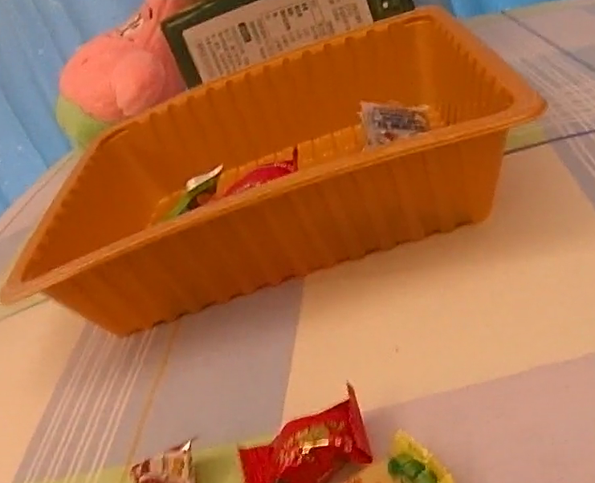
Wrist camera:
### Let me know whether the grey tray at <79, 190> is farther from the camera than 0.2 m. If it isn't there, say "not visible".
not visible

### Which has the larger distance to the camera, the ribbed orange tray at <294, 233> or the spot at <38, 188>? If it isn't there, say "not visible".
The spot at <38, 188>

